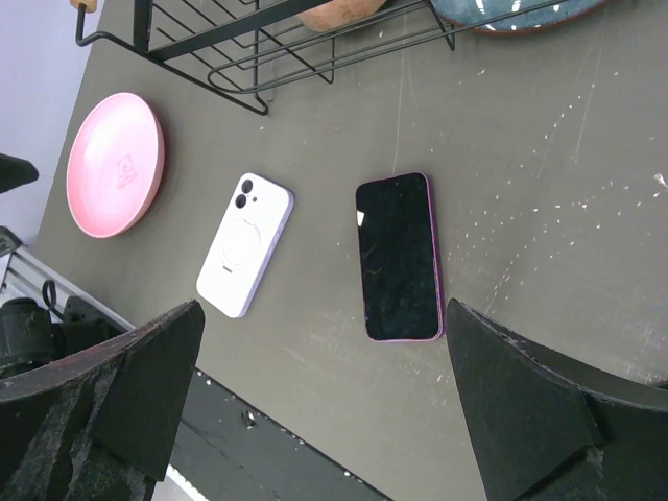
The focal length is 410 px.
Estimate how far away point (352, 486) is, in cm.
36.4
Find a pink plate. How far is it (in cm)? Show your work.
Location: (117, 156)
Edges: (115, 94), (115, 234)
Apparent span = 234 - 94 = 140 px
Real span: about 19.5 cm
Distance = focal length * real span / apparent span = 410 * 19.5 / 140 = 57.1 cm
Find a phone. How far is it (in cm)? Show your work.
Location: (395, 221)
Edges: (391, 177), (405, 340)
Apparent span = sqrt((405 - 391)^2 + (340 - 177)^2) = 164 px
Real span: about 14.4 cm
Distance = focal length * real span / apparent span = 410 * 14.4 / 164 = 36.0 cm
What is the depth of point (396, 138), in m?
0.380
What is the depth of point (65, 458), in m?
0.071
